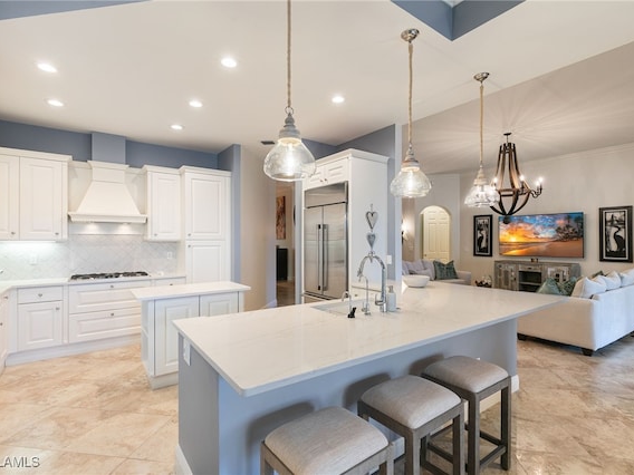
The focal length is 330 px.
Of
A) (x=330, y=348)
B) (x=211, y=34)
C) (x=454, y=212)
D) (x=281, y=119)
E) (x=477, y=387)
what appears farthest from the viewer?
(x=454, y=212)

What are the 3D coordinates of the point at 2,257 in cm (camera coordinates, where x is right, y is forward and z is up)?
(-370, 387, -23)

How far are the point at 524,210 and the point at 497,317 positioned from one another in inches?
252

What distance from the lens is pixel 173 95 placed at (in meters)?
3.17

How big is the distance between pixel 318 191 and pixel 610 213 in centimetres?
564

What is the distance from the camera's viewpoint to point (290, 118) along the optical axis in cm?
175

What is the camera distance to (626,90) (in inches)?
137

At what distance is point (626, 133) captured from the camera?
5.03m

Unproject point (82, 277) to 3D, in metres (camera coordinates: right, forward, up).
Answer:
(-2.94, 4.12, -0.50)

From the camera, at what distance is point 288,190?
9490 millimetres

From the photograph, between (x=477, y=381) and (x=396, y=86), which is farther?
(x=396, y=86)

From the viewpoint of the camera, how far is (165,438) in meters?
2.28

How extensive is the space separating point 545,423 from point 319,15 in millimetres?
3308

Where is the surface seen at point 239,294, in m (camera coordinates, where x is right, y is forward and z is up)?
(-0.77, 3.27, -0.57)

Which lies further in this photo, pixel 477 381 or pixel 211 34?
pixel 211 34

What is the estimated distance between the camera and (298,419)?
141 centimetres

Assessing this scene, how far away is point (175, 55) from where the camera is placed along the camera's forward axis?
2.45 m

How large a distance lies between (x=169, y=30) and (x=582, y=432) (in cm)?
404

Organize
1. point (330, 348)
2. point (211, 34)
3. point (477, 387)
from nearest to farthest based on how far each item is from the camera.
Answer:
1. point (330, 348)
2. point (477, 387)
3. point (211, 34)

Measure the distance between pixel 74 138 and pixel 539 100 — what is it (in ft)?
19.0

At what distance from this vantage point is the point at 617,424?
2.47 meters

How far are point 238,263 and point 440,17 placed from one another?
3.87 meters

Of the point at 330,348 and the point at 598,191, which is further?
the point at 598,191
